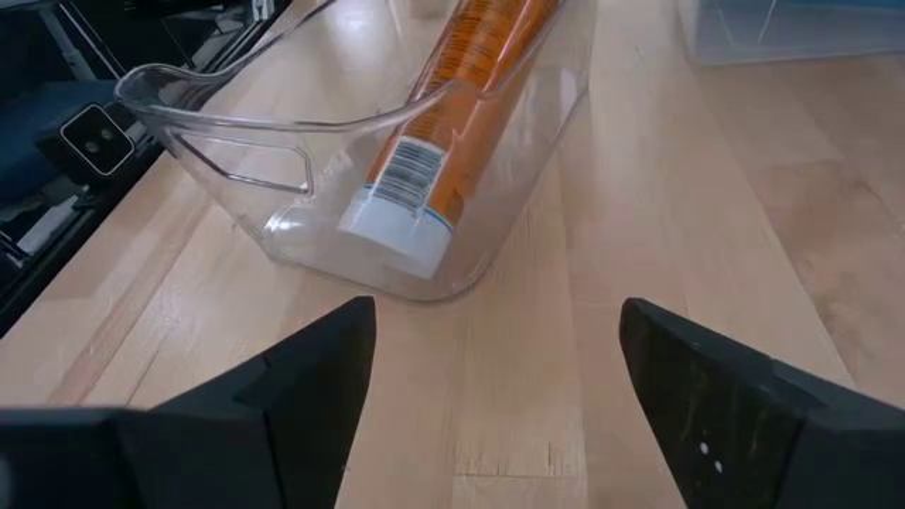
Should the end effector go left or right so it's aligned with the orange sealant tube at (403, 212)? Pretty sure it's left.
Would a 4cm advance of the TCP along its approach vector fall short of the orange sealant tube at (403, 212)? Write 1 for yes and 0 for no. 1
